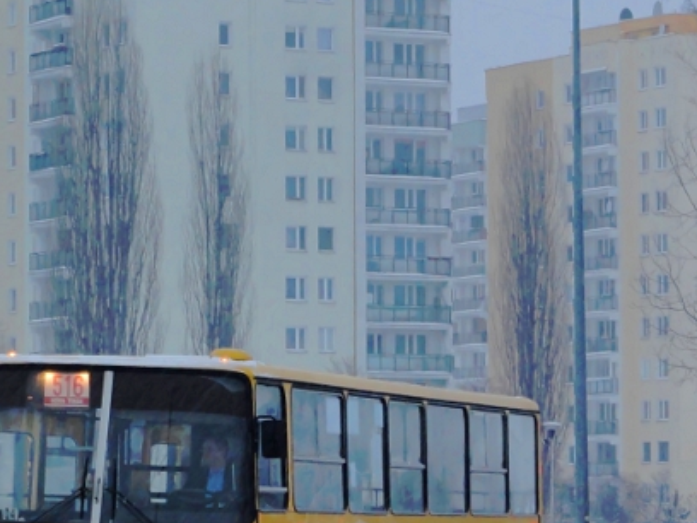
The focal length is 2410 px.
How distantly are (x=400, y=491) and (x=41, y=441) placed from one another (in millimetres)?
4060

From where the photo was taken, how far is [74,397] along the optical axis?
58.5 feet

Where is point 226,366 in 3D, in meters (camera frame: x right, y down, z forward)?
(-0.91, 0.78, 17.94)

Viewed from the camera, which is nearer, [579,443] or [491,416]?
[491,416]

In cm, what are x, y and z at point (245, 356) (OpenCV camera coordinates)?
(-79, 72, 1834)

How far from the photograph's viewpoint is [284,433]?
17.9 meters

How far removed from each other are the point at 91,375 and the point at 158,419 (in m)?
0.60

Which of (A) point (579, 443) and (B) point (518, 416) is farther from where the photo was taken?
(A) point (579, 443)

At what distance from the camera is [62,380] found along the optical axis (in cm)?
1791

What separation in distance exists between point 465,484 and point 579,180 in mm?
13416

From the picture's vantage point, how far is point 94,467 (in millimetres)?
17714

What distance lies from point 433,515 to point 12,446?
493cm

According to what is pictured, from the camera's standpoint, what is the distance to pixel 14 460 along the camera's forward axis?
58.7ft

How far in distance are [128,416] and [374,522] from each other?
3.12 meters

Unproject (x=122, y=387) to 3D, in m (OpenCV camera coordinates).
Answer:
(-1.68, 0.93, 17.84)

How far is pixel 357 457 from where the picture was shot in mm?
19863

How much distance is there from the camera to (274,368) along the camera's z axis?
1847 centimetres

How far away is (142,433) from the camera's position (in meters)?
17.8

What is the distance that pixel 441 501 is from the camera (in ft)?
71.4

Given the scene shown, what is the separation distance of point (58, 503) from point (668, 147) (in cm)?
4023
